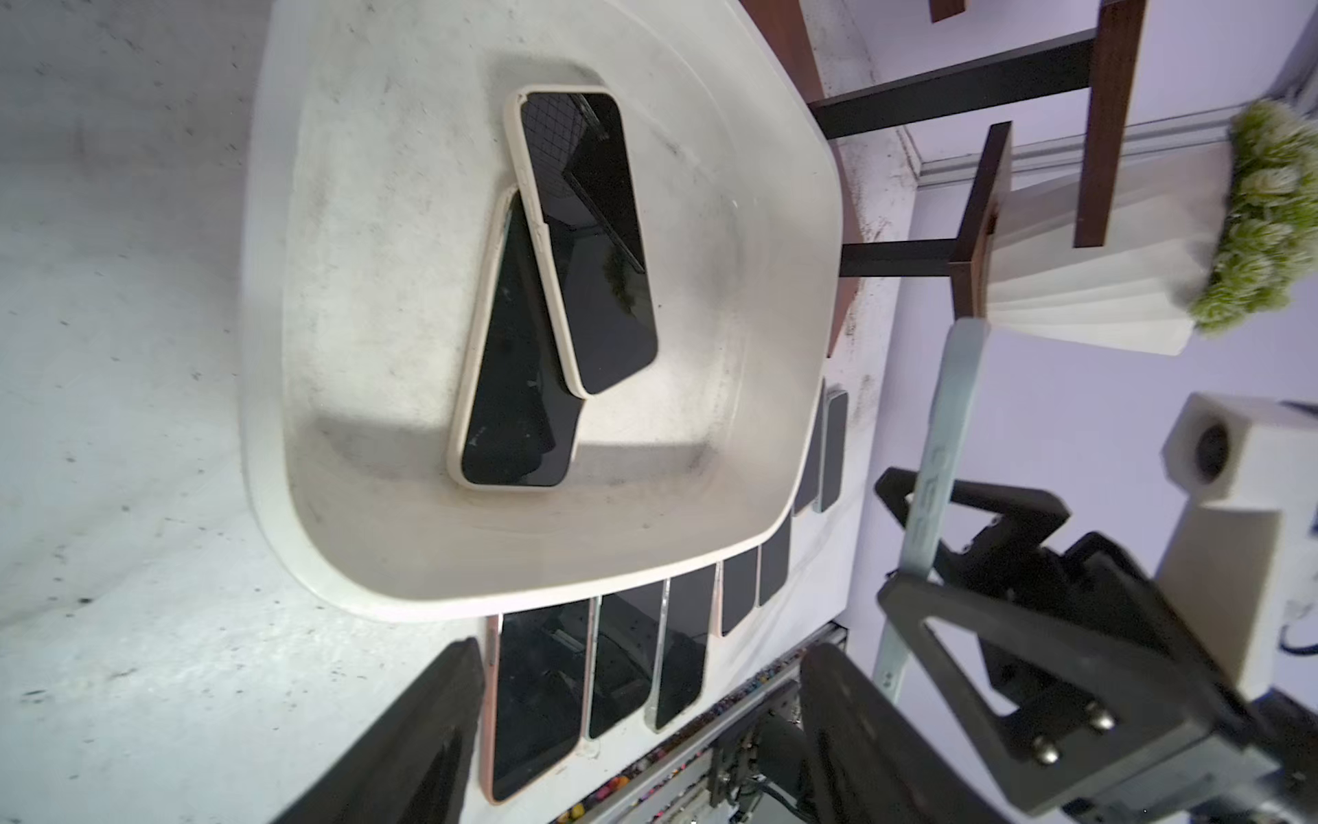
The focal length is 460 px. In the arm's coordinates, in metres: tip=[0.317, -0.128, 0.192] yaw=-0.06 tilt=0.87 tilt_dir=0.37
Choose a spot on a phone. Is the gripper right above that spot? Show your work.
Phone: pixel (560, 121)
Where the gripper would land: (372, 487)
Error right in the picture ≈ 0.100 m
Error up in the picture ≈ 0.169 m
Picture right, in the arm's axes = (cos(yaw), sin(yaw)) = (cos(-0.06), sin(-0.06)) = (0.998, -0.060)
Picture up, in the arm's axes = (-sin(yaw), cos(yaw)) = (0.060, 0.998)
Move = error right × picture right + error up × picture up = 0.100 × (0.998, -0.060) + 0.169 × (0.060, 0.998) = (0.110, 0.163) m
Goal = tip + move = (0.317, -0.128) + (0.110, 0.163) = (0.427, 0.035) m
Distance to move = √(0.110² + 0.163²) = 0.197 m
Lined up (within 0.02 m)? 0.197 ≥ 0.02, so no
